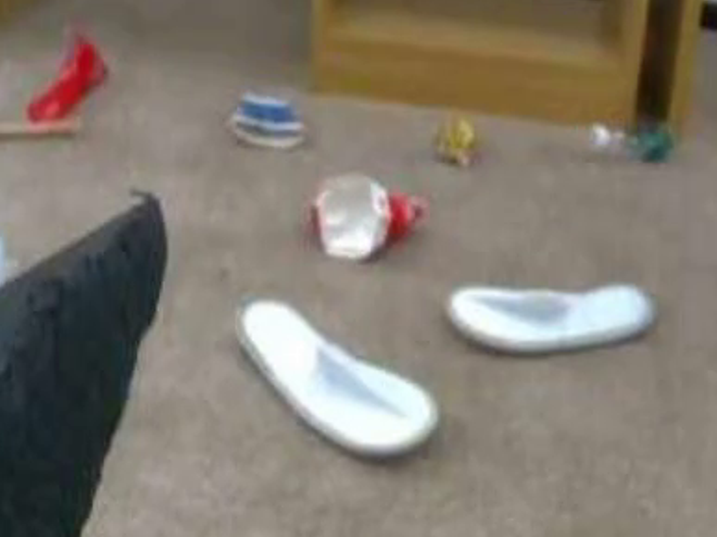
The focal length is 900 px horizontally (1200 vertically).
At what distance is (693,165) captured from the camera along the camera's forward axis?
1.466 meters

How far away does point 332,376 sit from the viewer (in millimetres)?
947

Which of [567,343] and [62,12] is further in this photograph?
[62,12]

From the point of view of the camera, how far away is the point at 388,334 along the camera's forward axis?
1058 mm

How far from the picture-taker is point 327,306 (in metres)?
1.101

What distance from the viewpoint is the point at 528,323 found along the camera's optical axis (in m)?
1.040

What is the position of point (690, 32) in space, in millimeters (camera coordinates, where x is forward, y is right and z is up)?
(1480, 577, 308)

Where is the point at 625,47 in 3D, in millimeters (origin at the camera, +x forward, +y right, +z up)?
(1525, 474, 295)

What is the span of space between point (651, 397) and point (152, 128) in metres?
0.865

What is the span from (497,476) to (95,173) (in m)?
0.736

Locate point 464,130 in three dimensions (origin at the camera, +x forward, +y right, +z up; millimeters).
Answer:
(1455, 177, 172)

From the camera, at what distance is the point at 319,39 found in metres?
1.584

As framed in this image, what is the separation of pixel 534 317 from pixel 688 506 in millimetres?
262

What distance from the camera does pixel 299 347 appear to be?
98.6cm

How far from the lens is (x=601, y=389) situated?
39.01 inches

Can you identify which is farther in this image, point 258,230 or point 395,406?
point 258,230

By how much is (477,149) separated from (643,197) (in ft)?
0.920

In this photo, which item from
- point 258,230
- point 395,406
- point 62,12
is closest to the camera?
point 395,406

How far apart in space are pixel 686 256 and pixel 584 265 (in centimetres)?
16.6

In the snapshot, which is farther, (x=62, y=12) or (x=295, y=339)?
(x=62, y=12)

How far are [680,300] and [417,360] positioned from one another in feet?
1.244

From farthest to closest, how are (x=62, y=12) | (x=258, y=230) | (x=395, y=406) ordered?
(x=62, y=12)
(x=258, y=230)
(x=395, y=406)

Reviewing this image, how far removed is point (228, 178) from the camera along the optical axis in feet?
4.419
